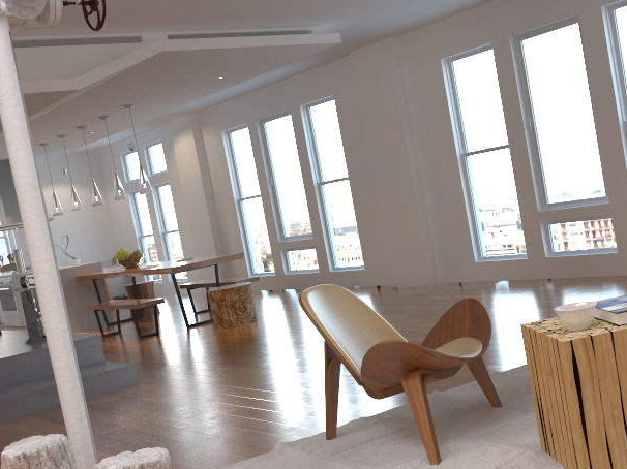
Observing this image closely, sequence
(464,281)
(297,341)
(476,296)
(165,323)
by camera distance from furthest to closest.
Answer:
(165,323) > (464,281) > (476,296) > (297,341)

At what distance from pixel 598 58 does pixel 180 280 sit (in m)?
9.19

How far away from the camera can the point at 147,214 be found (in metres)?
16.1

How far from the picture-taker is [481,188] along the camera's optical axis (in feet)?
30.6

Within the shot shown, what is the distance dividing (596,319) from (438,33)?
6.48 meters

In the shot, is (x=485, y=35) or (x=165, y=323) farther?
(x=165, y=323)

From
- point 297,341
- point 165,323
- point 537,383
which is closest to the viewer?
point 537,383

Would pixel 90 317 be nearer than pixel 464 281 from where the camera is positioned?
No

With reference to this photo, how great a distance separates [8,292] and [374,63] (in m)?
6.98

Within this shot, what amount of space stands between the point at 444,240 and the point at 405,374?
20.1ft

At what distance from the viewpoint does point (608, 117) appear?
779cm

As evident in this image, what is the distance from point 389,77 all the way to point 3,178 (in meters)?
6.81

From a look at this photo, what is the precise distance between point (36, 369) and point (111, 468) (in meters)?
4.25

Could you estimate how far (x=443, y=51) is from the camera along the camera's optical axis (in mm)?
9330

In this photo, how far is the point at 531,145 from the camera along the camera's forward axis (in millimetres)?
8627

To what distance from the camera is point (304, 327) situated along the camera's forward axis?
332 inches

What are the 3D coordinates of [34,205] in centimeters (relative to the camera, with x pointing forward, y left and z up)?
(395, 116, 12)

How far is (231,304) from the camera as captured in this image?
9498 mm

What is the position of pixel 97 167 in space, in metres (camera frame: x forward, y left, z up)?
(17.02, 3.88, 1.20)

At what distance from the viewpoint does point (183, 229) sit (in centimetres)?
1483

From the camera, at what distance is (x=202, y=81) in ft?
31.1

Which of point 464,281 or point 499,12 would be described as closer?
point 499,12

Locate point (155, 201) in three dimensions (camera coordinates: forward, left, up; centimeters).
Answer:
(1556, 261, 54)
